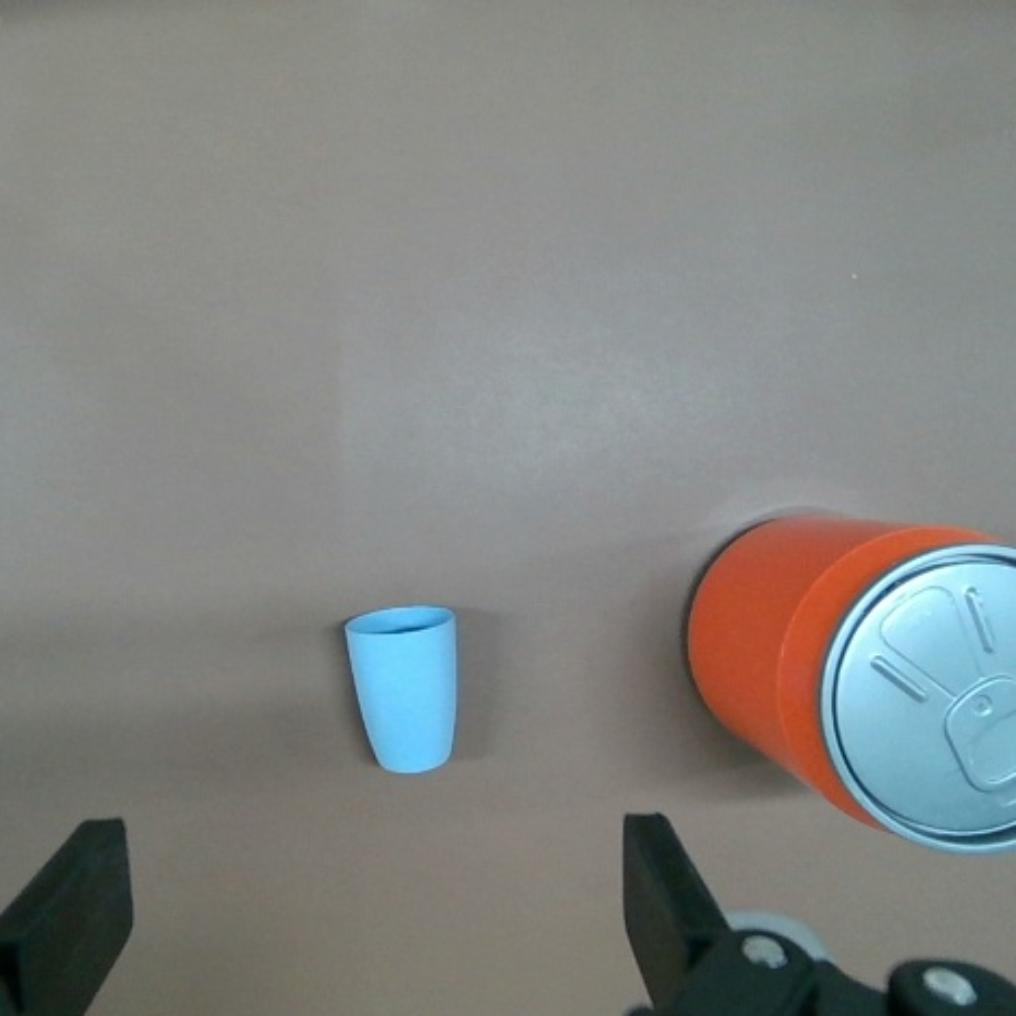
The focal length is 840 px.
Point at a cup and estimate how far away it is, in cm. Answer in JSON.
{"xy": [400, 645], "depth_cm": 57.4}
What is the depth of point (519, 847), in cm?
64.9
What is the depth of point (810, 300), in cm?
62.6
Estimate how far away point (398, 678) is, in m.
0.578
